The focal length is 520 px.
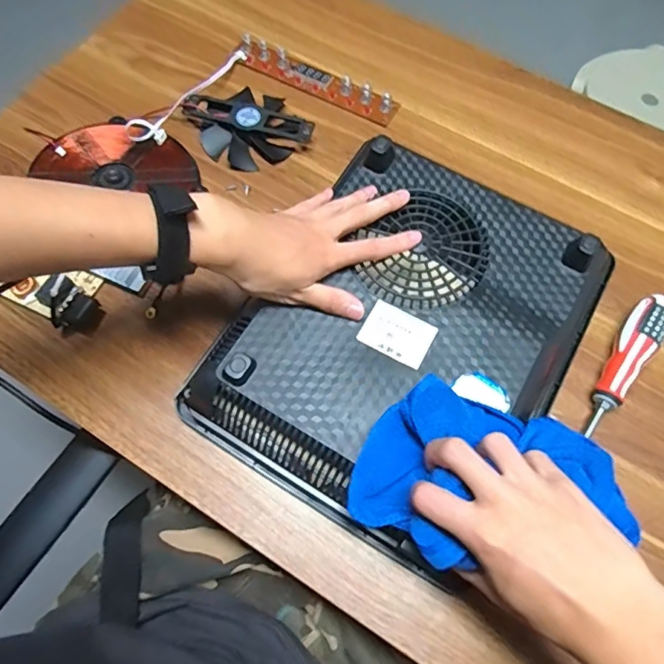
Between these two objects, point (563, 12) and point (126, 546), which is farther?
point (563, 12)

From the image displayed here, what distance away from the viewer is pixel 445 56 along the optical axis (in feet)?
2.000

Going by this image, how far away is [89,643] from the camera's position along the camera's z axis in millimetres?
385

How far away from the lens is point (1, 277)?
0.310 m

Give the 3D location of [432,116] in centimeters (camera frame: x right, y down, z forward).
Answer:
(11.4, -24.5, 58.6)

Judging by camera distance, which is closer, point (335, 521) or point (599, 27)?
point (335, 521)

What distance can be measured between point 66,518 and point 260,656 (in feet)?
0.741

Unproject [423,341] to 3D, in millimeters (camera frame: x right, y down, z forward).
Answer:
(74, 8, 418)

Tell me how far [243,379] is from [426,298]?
0.166 m

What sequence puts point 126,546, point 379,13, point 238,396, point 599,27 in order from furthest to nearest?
point 599,27 > point 379,13 > point 126,546 > point 238,396

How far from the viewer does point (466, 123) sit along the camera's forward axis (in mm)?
584

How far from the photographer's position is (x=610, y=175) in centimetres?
55.8

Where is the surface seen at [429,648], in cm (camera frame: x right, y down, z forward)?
(7.2, 23.4, 38.1)

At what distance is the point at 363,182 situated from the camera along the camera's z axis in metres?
0.491

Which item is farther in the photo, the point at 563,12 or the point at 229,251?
the point at 563,12

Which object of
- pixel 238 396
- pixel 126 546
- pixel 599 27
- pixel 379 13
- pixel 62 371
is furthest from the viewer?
pixel 599 27

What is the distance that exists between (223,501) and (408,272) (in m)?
0.244

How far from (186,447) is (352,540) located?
0.514ft

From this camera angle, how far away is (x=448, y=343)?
416 millimetres

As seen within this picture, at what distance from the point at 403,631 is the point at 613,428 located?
24.3 cm

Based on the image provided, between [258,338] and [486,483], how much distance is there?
0.206 meters

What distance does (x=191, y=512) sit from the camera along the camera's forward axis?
1.816ft

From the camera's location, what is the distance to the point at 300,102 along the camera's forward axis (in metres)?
0.573
